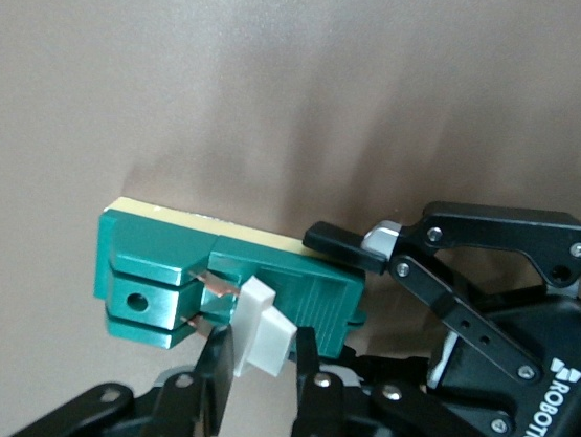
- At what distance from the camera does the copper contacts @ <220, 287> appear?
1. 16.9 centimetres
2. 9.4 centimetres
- 1
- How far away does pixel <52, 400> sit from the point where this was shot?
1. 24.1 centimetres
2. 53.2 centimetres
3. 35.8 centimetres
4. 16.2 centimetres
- 1
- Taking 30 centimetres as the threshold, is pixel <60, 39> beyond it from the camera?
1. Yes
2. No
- 2
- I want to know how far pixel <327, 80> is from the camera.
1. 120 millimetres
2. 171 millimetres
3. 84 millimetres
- 2
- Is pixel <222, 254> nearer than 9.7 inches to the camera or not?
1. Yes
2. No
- 1
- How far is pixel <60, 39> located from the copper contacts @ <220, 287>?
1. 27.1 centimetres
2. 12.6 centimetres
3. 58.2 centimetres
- 2
